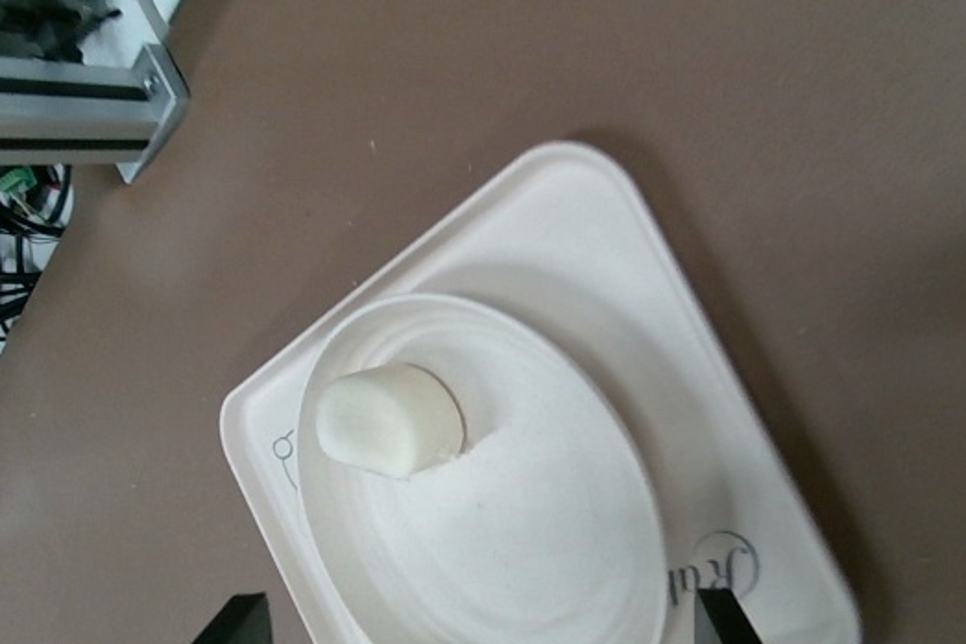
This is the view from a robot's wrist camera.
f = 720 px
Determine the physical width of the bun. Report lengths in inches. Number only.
2.5

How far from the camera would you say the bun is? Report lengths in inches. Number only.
11.6

